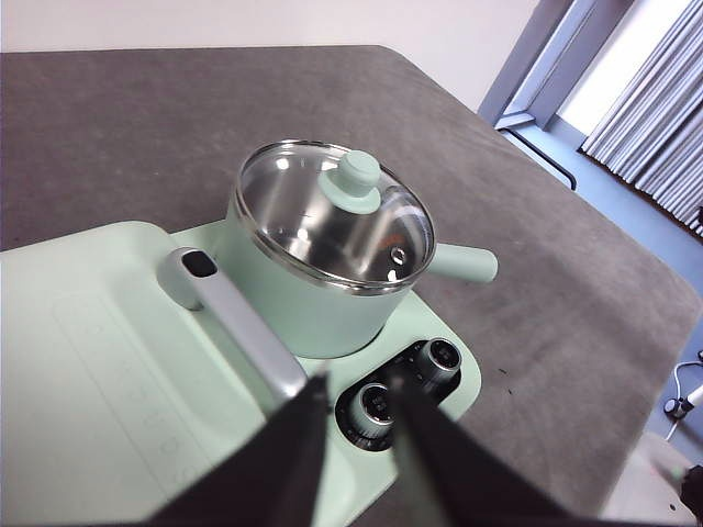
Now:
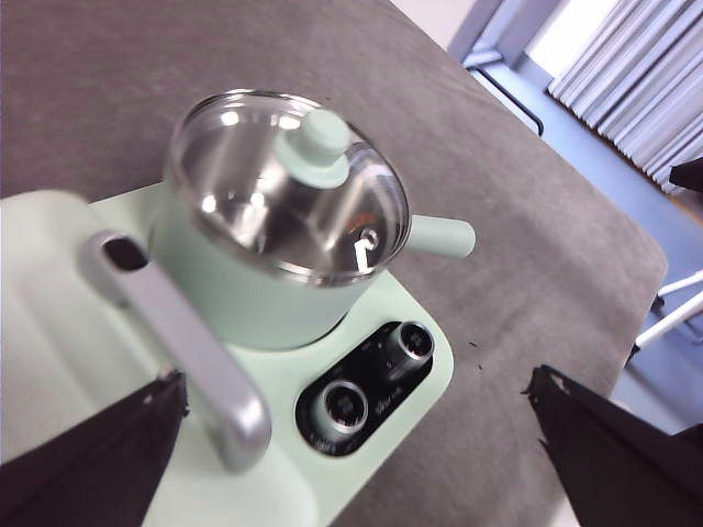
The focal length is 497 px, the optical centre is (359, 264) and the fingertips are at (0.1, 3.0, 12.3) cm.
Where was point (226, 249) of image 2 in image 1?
[280, 263]
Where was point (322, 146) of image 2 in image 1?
[358, 179]
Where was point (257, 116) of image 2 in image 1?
[304, 162]
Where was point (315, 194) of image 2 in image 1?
[351, 224]
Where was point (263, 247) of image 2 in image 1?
[309, 263]
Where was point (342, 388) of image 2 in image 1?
[376, 388]
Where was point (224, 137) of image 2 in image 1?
[277, 180]
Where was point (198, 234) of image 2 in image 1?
[257, 250]
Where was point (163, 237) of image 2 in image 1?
[225, 260]
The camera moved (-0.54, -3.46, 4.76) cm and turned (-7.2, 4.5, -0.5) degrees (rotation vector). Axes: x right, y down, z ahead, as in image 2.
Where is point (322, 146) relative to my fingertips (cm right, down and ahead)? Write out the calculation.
In image 1: (358, 179)
Lens distortion: small
With the camera's turn undone = (358, 179) rotated by (7.2, -4.5, 0.5) degrees = (319, 112)
Disparity in y = 112 - 146 = -34 px
Pixels from centre = 112 - 264 = -152 px
Depth = (focal length * move down - pixels from centre * move ahead) / disparity = (497 * (-3.46) - (-152) * 4.76) / (-34) = (-1719.62 - (-723.52)) / (-34) = -996.1 / (-34) = 29.3 cm
Right of the camera = (x - centre x) * depth / focal length = (322 - 359) * 29.3 / 497 = -2.2 cm
Down from the camera = (y - centre y) * depth / focal length = (146 - 264) * 29.3 / 497 = -7.0 cm
Offset = (right, down, depth) - fingertips = (-2.2, -7.0, 29.3) - (0.1, 3.0, 12.3) = (-2.3, -10.0, 17.0) cm
Is that point where the fingertips would close? no
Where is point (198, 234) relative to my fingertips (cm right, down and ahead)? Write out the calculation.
In image 1: (257, 250)
Lens distortion: small
With the camera's turn undone = (257, 250) rotated by (7.2, -4.5, 0.5) degrees = (214, 185)
Disparity in y = 185 - 234 = -49 px
Pixels from centre = 185 - 264 = -79 px
Depth = (focal length * move down - pixels from centre * move ahead) / disparity = (497 * (-3.46) - (-79) * 4.76) / (-49) = (-1719.62 - (-376.04)) / (-49) = -1343.58 / (-49) = 27.4 cm
Right of the camera = (x - centre x) * depth / focal length = (198 - 359) * 27.4 / 497 = -8.9 cm
Down from the camera = (y - centre y) * depth / focal length = (234 - 264) * 27.4 / 497 = -1.7 cm
Offset = (right, down, depth) - fingertips = (-8.9, -1.7, 27.4) - (0.1, 3.0, 12.3) = (-9.0, -4.7, 15.1) cm
Is that point where the fingertips would close? no
